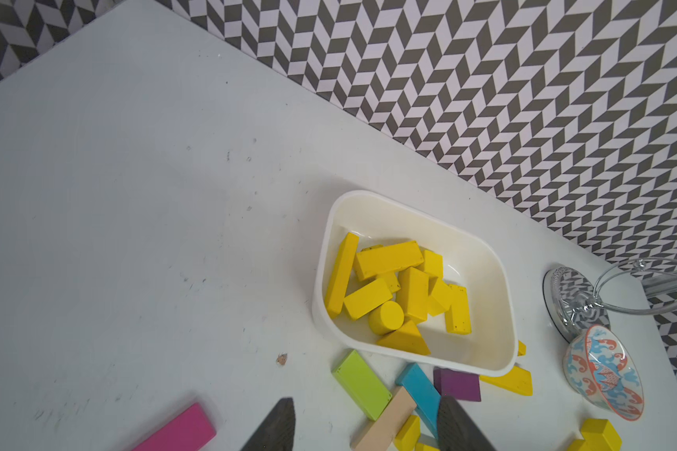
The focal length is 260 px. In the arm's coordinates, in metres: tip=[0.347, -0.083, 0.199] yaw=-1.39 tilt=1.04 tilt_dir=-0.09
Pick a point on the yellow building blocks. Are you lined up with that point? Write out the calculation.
Yellow building blocks: at (386, 261)
Going straight down, the gripper lands at: (268, 405)
Gap right in the image ≈ 0.115 m
Gap up in the image ≈ 0.144 m
Image right, in the arm's axes = (cos(yaw), sin(yaw)) = (cos(-1.39), sin(-1.39)) = (0.180, -0.984)
Image up, in the arm's axes = (-sin(yaw), cos(yaw)) = (0.984, 0.180)
Move = gap right × image right + gap up × image up = 0.115 × (0.180, -0.984) + 0.144 × (0.984, 0.180) = (0.162, -0.087) m
New position = tip + move = (0.347, -0.083) + (0.162, -0.087) = (0.509, -0.170) m
Distance to move = √(0.162² + (-0.087)²) = 0.184 m
Lined up (within 0.02 m)? 0.184 ≥ 0.02, so no
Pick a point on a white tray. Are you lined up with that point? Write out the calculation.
White tray: at (484, 322)
Going straight down, the gripper lands at: (268, 405)
Gap right in the image ≈ 0.265 m
Gap up in the image ≈ 0.092 m
Image right, in the arm's axes = (cos(yaw), sin(yaw)) = (cos(-1.39), sin(-1.39)) = (0.180, -0.984)
Image up, in the arm's axes = (-sin(yaw), cos(yaw)) = (0.984, 0.180)
Move = gap right × image right + gap up × image up = 0.265 × (0.180, -0.984) + 0.092 × (0.984, 0.180) = (0.138, -0.244) m
New position = tip + move = (0.347, -0.083) + (0.138, -0.244) = (0.485, -0.327) m
Distance to move = √(0.138² + (-0.244)²) = 0.280 m
Lined up (within 0.02 m)? 0.280 ≥ 0.02, so no
